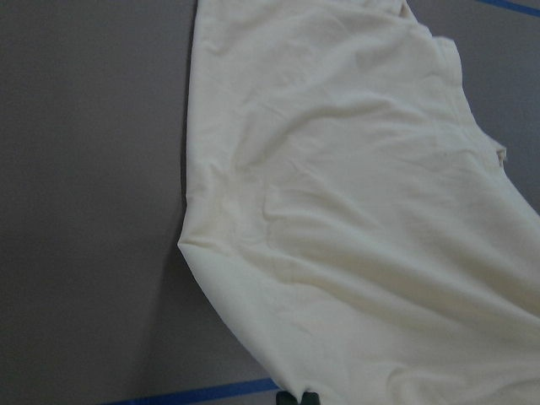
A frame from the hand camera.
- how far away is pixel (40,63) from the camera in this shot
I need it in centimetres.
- Close to 28.3 centimetres.
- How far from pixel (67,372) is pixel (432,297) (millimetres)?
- Somewhere around 286 millimetres.
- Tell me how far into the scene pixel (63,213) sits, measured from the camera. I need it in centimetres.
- Around 27.8 centimetres.
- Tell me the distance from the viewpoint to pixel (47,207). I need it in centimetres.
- I'd estimate 27.5 centimetres.
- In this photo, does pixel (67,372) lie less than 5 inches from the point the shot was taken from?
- Nope.
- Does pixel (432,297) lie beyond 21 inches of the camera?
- Nope.
